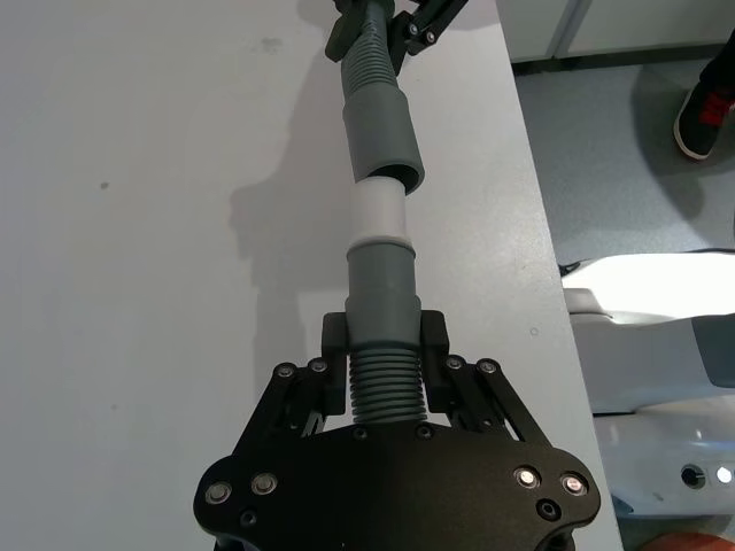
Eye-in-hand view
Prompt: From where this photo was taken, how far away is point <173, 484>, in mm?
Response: 226 mm

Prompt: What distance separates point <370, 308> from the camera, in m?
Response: 0.166 m

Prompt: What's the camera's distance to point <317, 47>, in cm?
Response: 37.9 cm

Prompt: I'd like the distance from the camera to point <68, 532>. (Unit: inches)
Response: 8.3 in

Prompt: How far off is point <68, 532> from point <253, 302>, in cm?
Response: 14.3 cm

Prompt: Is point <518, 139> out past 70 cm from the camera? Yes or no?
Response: No

